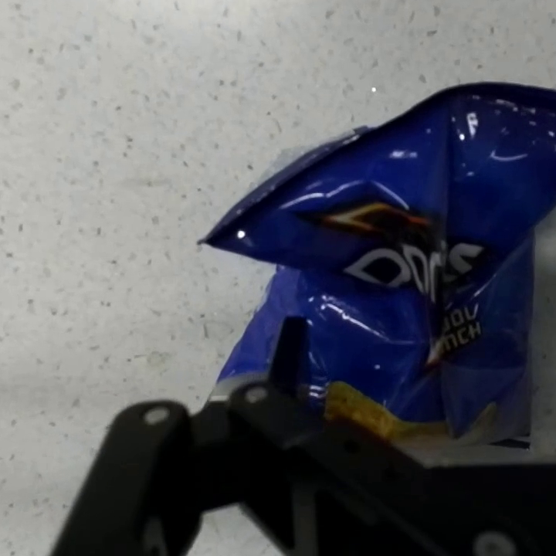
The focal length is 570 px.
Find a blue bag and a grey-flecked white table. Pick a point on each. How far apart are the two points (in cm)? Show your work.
Blue bag: at (388, 309), depth ≈ 16.6 cm
Grey-flecked white table: at (49, 232), depth ≈ 21.5 cm
Gap in the image plane ≈ 12.9 cm
Depth gap = 21.5 - 16.6 = 4.9 cm
Distance = sqrt(gap in the image plane^2 + depth gap^2) = sqrt(12.9^2 + 4.9^2) = 13.8 cm
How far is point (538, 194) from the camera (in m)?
0.16
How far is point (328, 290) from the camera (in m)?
0.17
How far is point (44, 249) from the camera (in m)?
0.22
